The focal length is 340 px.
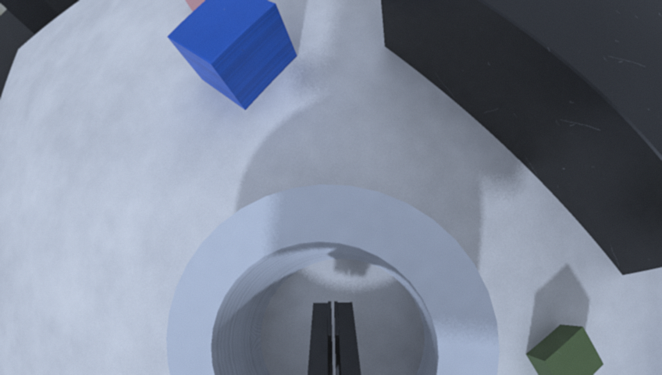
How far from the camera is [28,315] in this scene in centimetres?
17.8

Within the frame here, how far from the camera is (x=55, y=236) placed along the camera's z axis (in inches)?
7.64

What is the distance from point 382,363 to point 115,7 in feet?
1.264

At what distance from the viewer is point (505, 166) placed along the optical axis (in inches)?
6.13

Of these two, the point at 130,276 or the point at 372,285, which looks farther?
the point at 130,276

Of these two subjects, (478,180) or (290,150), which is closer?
(478,180)

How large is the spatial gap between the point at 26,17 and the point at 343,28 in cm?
198.3

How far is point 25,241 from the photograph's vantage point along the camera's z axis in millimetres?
200

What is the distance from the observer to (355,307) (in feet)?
0.486

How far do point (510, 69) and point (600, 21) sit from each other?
0.045 metres

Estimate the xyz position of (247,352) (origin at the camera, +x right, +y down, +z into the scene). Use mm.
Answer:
(-36, 71, 133)

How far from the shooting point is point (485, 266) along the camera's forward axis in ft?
0.469

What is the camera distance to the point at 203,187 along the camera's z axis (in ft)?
0.596

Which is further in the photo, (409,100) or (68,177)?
(68,177)

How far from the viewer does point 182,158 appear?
0.191m

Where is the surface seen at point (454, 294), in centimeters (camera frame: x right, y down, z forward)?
(3.8, 3.3, 9.9)

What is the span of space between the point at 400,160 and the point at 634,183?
108 millimetres

